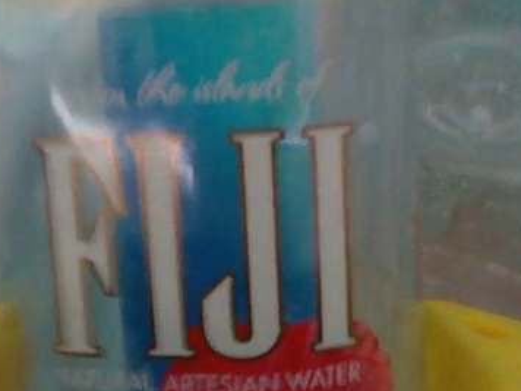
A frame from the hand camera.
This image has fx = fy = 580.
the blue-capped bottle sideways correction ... 0.004 m to the left
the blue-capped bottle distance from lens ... 0.075 m
